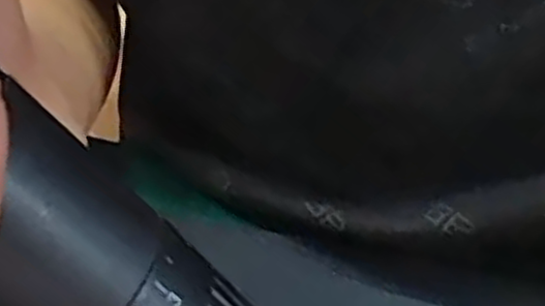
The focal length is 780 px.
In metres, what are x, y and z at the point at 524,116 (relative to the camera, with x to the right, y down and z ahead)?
(0.075, -0.011, 0.238)

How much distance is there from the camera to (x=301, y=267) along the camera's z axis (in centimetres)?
29.6

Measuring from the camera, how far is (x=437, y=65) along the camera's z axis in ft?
0.783

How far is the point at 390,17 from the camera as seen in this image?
0.235 m

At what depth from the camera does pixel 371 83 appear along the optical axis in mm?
250

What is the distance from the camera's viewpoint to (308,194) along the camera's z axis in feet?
0.948

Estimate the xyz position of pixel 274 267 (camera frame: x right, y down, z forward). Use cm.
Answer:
(0.1, 4.3, 29.5)

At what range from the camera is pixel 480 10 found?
0.225 meters

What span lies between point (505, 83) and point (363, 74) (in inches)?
1.68

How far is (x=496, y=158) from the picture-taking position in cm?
25.0

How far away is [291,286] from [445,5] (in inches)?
4.73

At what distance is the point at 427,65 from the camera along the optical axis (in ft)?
0.787

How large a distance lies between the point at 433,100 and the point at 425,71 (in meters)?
0.010

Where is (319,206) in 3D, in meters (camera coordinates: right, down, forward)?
(0.017, 0.020, 0.289)

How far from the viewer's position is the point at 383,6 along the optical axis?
0.767 ft

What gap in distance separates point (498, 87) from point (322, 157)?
0.224 feet
